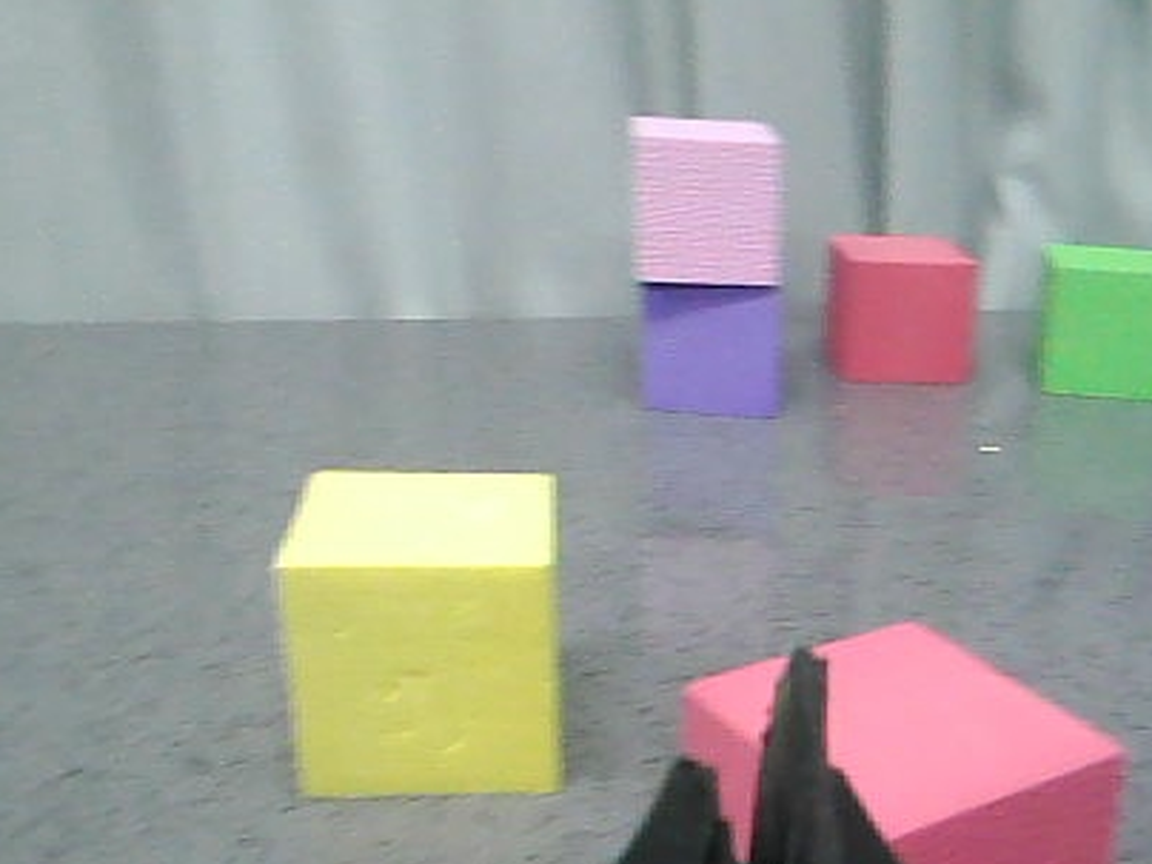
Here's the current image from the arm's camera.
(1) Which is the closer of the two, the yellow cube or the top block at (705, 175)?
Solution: yellow cube
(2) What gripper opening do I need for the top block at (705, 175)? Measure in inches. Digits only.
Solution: 2.4
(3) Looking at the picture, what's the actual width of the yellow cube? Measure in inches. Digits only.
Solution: 2.4
